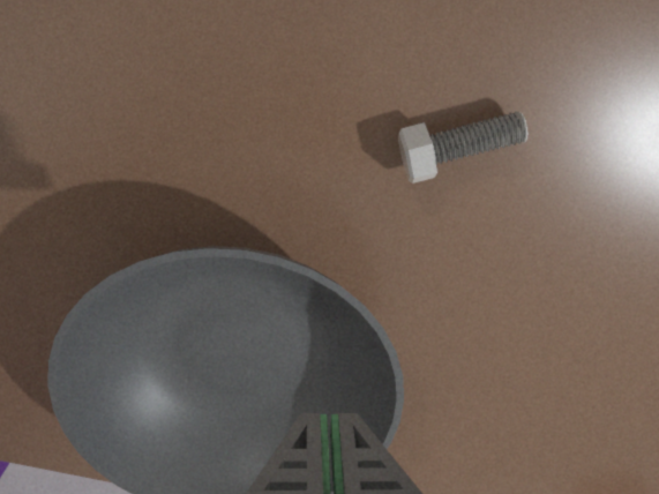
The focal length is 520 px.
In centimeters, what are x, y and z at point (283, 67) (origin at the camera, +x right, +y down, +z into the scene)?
(-1.7, -6.4, 18.6)

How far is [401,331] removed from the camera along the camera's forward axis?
241 mm

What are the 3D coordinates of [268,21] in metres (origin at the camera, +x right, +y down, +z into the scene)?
(-0.021, -0.078, 0.179)

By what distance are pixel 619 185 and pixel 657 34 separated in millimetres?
57

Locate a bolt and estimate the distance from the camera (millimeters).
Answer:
(456, 143), 187 millimeters

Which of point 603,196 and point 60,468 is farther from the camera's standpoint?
point 60,468

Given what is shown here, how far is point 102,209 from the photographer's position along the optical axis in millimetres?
208

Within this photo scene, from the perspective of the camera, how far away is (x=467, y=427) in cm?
26.9

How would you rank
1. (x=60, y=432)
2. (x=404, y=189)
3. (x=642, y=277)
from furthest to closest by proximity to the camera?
1. (x=60, y=432)
2. (x=642, y=277)
3. (x=404, y=189)

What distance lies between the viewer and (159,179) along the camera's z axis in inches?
8.01

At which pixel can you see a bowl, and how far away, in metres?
[214,372], 0.243 metres

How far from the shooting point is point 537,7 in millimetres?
180

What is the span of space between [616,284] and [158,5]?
0.218 metres

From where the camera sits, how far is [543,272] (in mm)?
229

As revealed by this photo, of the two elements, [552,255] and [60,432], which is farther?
[60,432]

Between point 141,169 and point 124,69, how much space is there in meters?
0.037

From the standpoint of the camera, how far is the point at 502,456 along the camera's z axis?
28.0 cm

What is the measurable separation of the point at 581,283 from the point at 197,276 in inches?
6.56

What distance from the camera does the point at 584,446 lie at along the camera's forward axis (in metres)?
0.278
